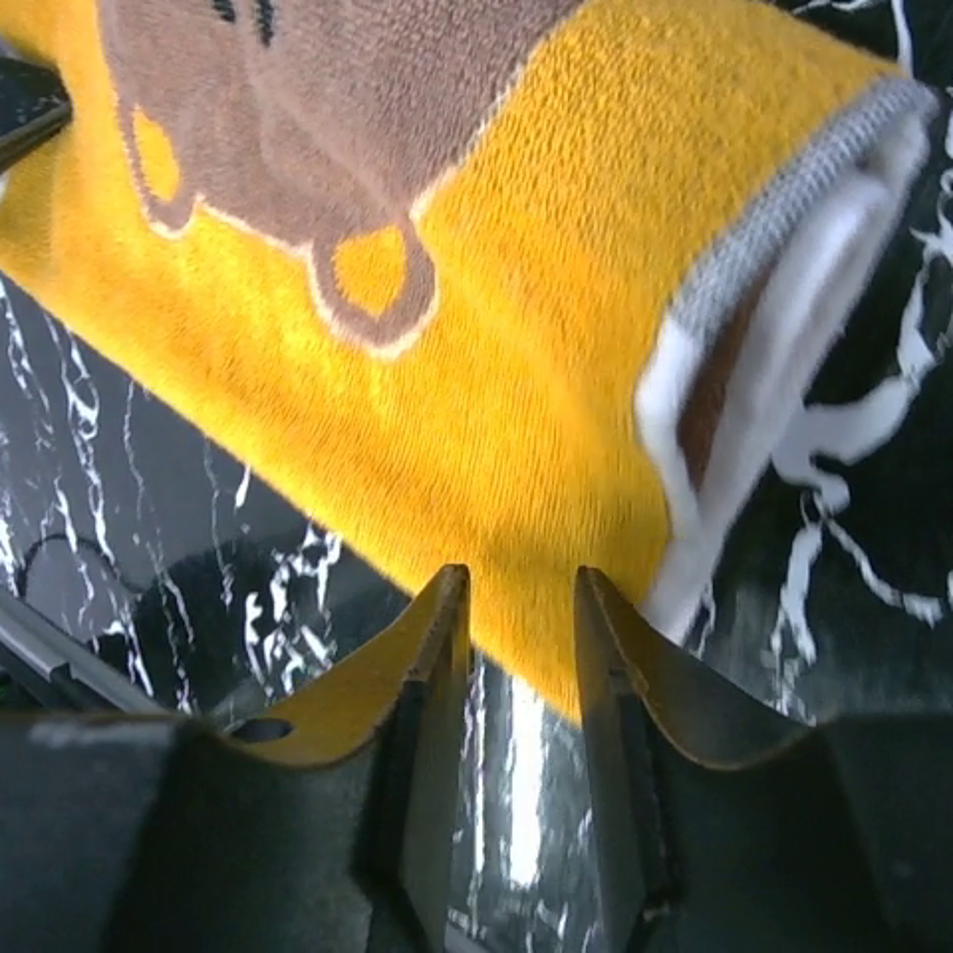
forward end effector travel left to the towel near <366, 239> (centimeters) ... 6.1
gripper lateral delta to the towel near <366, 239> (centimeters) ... 3.2 left
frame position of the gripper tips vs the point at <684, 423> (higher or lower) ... lower
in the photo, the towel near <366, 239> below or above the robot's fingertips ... above
